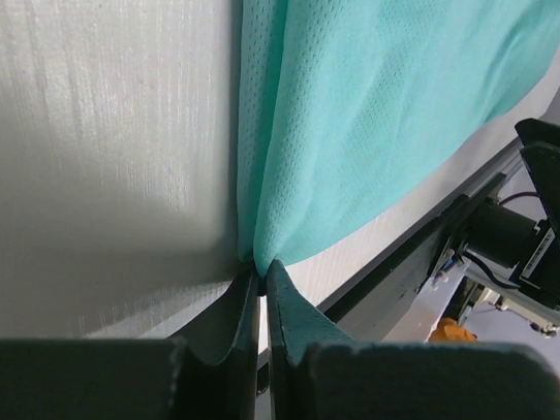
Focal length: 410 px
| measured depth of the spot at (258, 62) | 95mm |
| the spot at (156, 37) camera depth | 74mm |
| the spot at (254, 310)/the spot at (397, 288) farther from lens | the spot at (397, 288) |
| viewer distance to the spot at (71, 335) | 92mm |
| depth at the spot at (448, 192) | 383mm |
